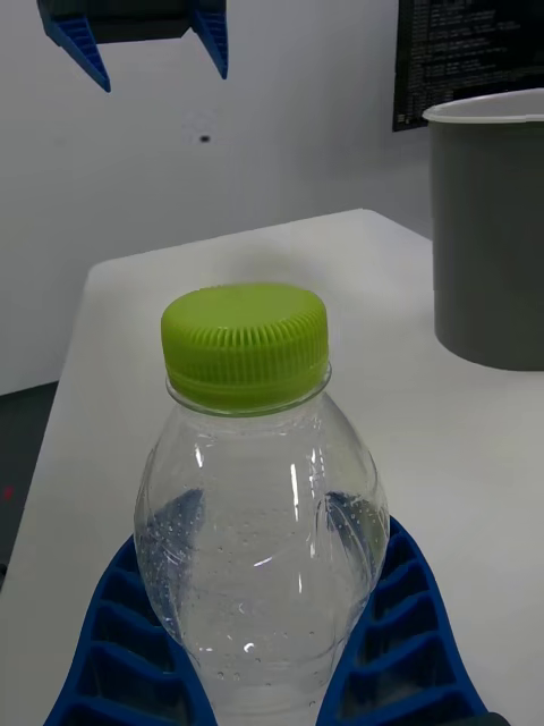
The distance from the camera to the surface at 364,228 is 86.7 centimetres.
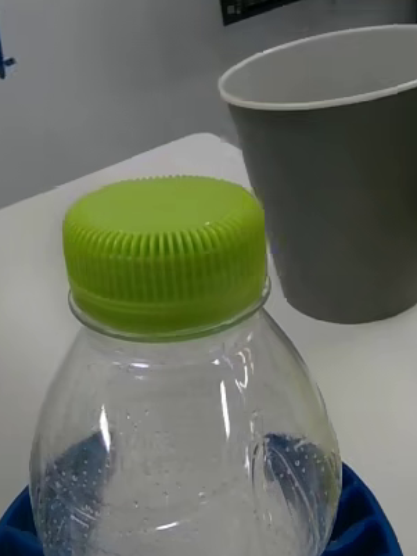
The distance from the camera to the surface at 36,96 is 167.4 centimetres.
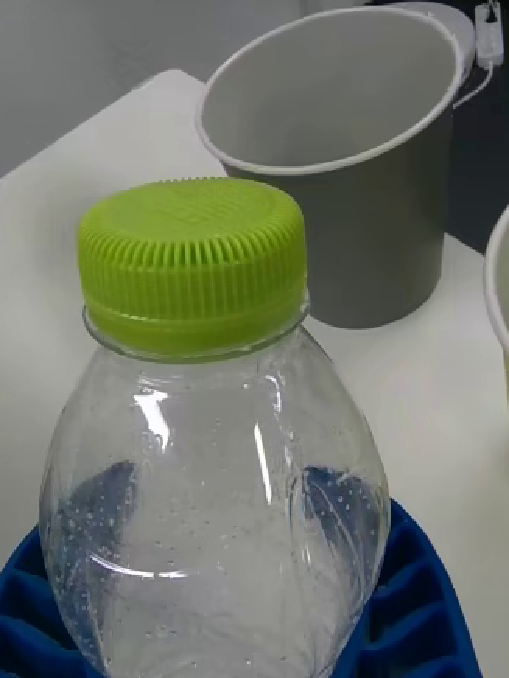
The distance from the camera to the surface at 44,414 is 64.8 centimetres.
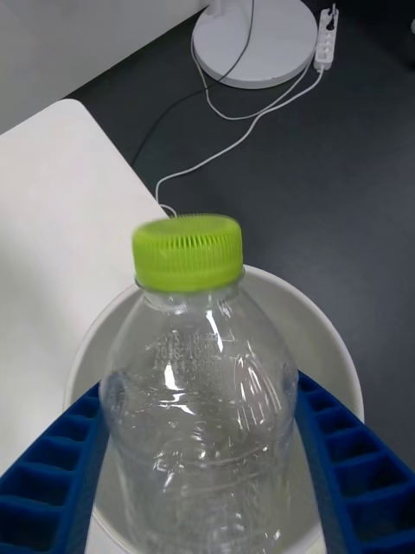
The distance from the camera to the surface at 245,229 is 130.9 centimetres.
